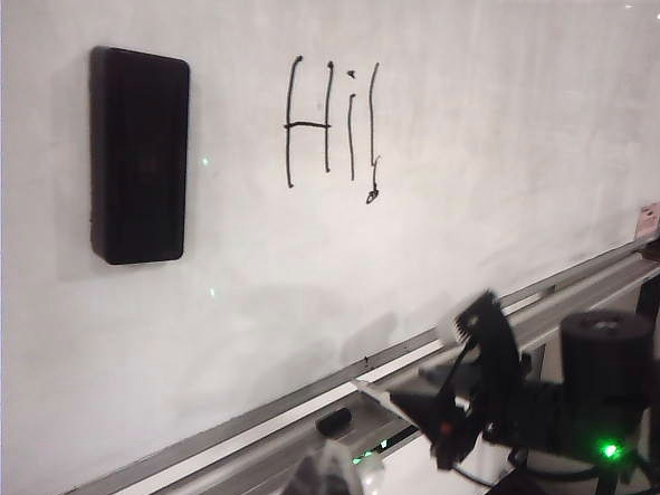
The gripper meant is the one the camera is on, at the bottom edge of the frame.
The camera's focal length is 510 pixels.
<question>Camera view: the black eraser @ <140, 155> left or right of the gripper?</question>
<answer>left</answer>
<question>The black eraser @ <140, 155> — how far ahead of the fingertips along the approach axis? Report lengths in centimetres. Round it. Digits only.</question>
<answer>23</answer>
